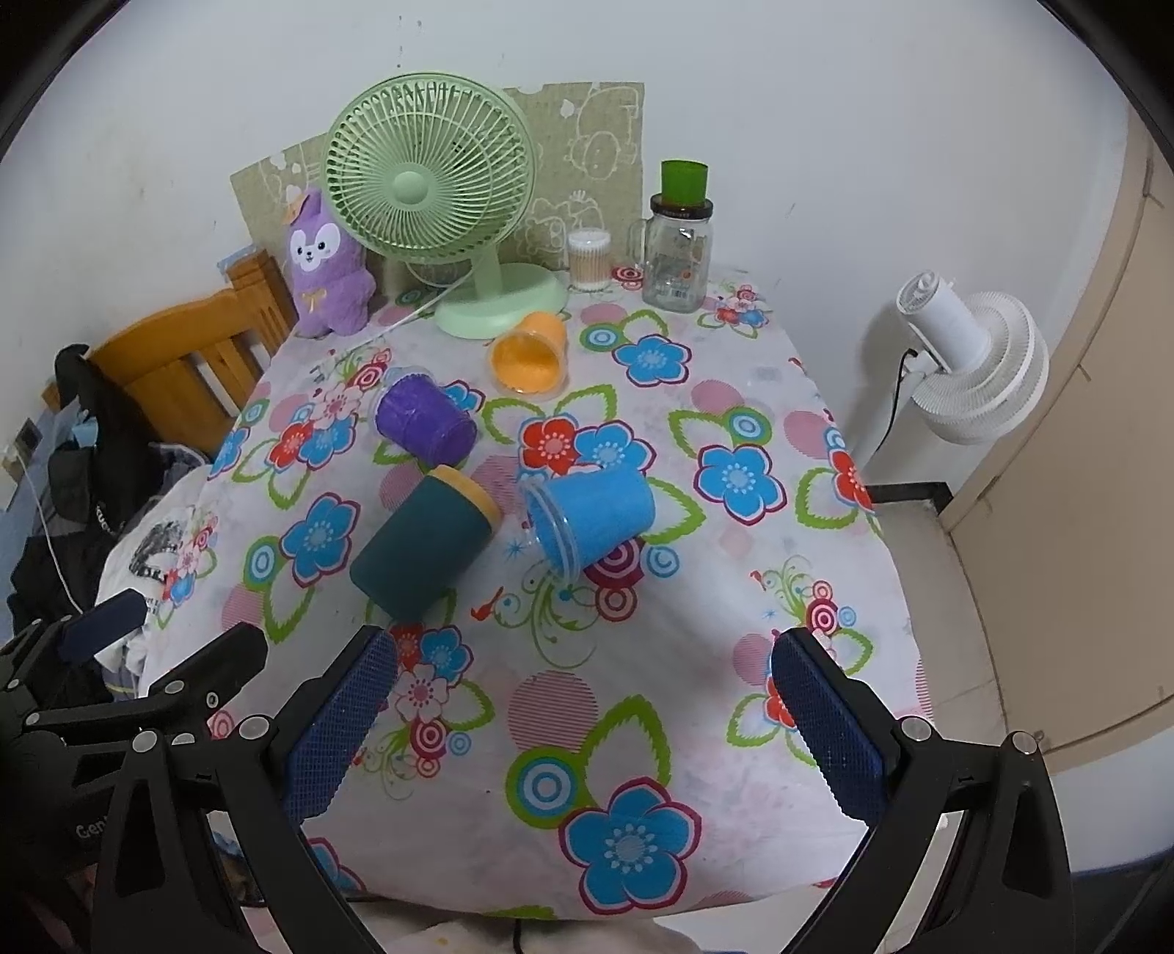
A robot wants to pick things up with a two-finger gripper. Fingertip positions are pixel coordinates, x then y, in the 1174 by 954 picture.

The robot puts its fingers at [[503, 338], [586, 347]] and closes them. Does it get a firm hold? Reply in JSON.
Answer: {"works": true}

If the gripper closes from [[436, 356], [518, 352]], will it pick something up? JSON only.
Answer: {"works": false, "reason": "finger_hits_object"}

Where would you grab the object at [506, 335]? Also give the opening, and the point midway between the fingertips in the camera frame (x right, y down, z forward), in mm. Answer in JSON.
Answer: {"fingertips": [[484, 353], [572, 352]], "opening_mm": 88, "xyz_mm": [-54, -145, 418]}

